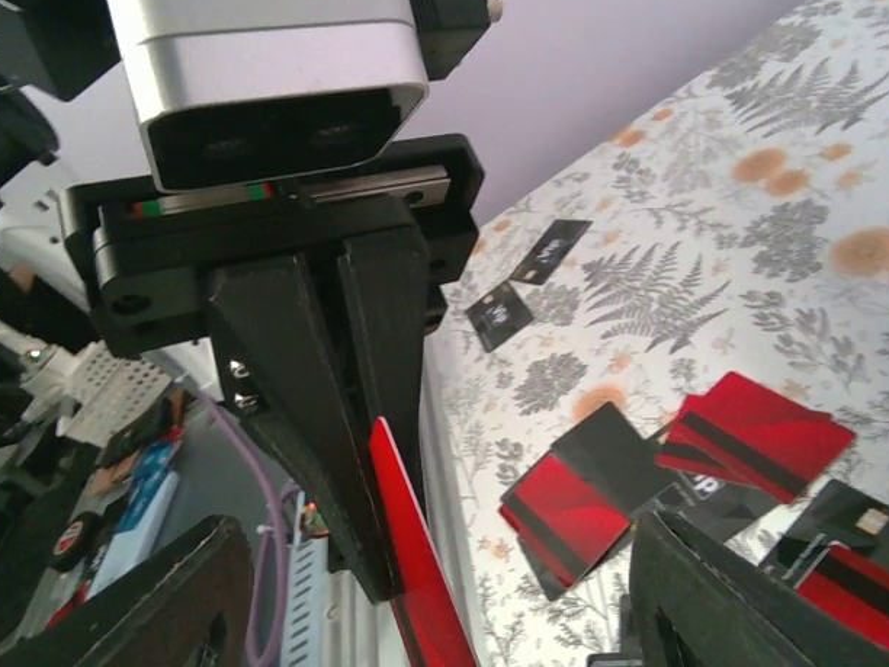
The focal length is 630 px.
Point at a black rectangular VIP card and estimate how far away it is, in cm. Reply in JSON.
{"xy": [498, 314], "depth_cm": 59.3}
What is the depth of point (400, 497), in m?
0.125
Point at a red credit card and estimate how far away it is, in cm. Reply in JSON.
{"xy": [426, 616], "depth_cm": 12.8}
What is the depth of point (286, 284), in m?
0.133
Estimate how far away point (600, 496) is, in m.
0.387
